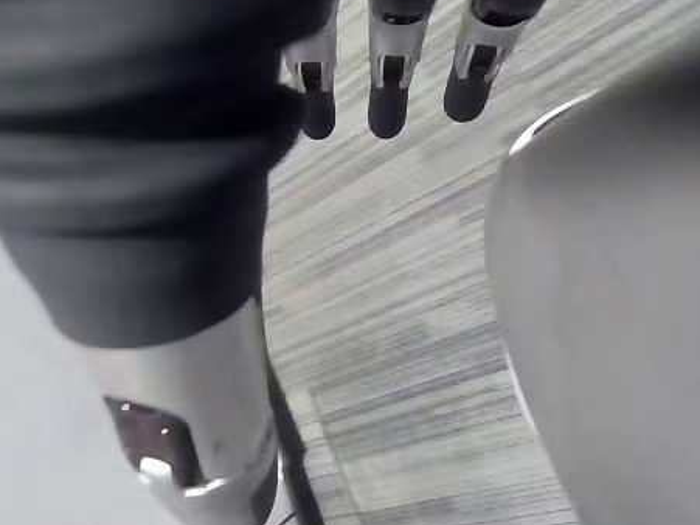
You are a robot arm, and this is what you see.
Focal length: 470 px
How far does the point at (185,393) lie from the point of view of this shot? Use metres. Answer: It's about 0.065 m away.
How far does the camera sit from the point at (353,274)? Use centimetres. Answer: Depth: 73.8 cm.
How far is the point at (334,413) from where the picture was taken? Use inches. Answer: I'd estimate 30.6 in.
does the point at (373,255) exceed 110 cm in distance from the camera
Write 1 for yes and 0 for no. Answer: 0
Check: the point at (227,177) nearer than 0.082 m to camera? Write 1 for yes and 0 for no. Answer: 1
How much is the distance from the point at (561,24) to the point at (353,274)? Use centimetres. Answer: The distance is about 43.2 cm.
